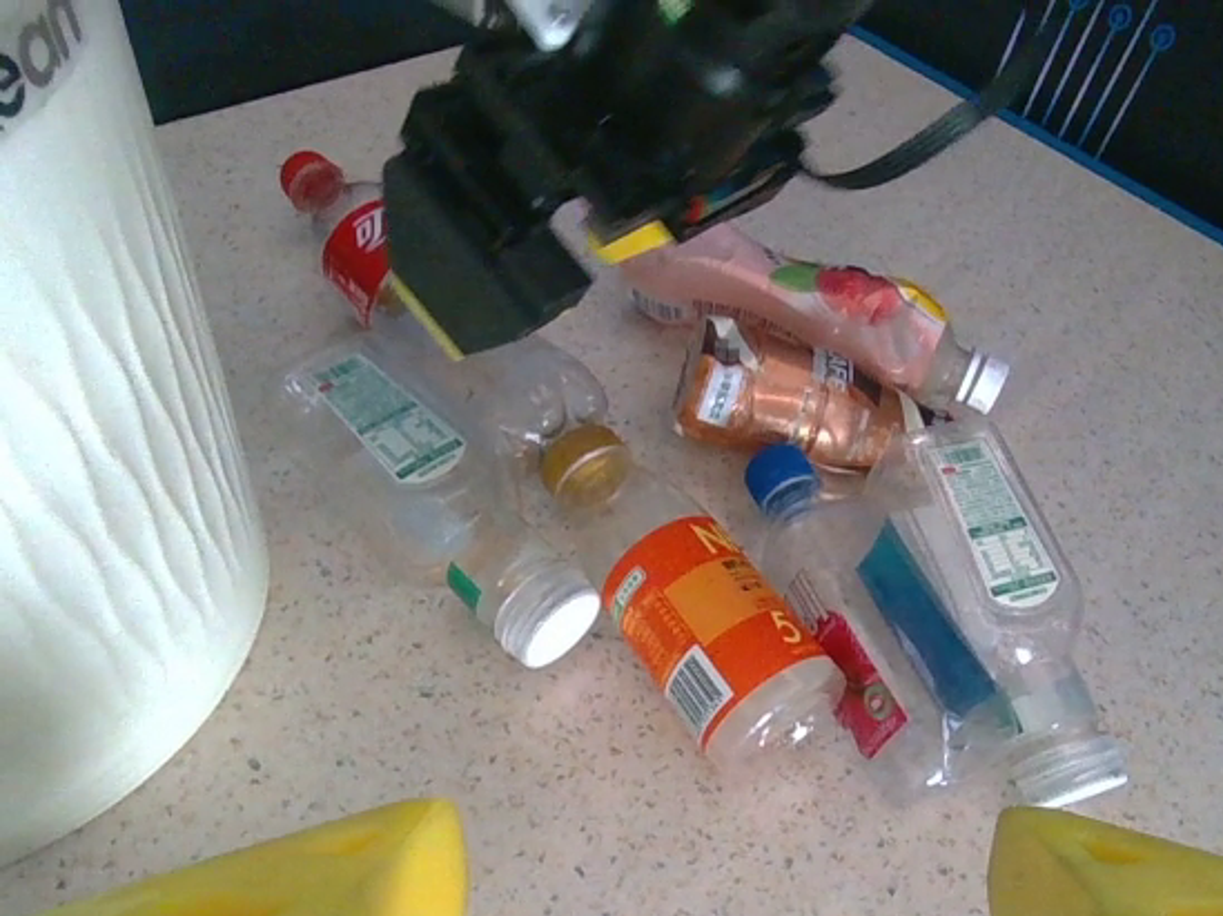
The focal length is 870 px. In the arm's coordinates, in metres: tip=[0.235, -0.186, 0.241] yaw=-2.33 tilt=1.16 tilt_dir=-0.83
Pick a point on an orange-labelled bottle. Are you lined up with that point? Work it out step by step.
Orange-labelled bottle: at (725, 625)
Spot straight below the gripper: below the image
Gap right in the image ≈ 0.027 m
Gap up in the image ≈ 0.137 m
Image right, in the arm's axes = (cos(yaw), sin(yaw)) = (cos(-2.33), sin(-2.33)) = (-0.688, -0.725)
Image up, in the arm's axes = (-sin(yaw), cos(yaw)) = (0.725, -0.688)
Move = gap right · image right + gap up · image up = 0.027 · (-0.688, -0.725) + 0.137 · (0.725, -0.688) = (0.081, -0.114) m
New position = tip + move = (0.235, -0.186) + (0.081, -0.114) = (0.316, -0.300) m
Length of the move = √(0.081² + (-0.114)²) = 0.140 m
Lined up (within 0.02 m)? 0.140 ≥ 0.02, so no
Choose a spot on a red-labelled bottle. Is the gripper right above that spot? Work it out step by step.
Red-labelled bottle: at (357, 246)
Spot straight below the gripper: below the image
Gap right in the image ≈ -0.151 m
Gap up in the image ≈ 0.327 m
Image right, in the arm's axes = (cos(yaw), sin(yaw)) = (cos(-2.33), sin(-2.33)) = (-0.688, -0.725)
Image up, in the arm's axes = (-sin(yaw), cos(yaw)) = (0.725, -0.688)
Move = gap right · image right + gap up · image up = -0.151 · (-0.688, -0.725) + 0.327 · (0.725, -0.688) = (0.341, -0.116) m
New position = tip + move = (0.235, -0.186) + (0.341, -0.116) = (0.576, -0.302) m
Length of the move = √(0.341² + (-0.116)²) = 0.360 m
Lined up (within 0.02 m)? 0.360 ≥ 0.02, so no
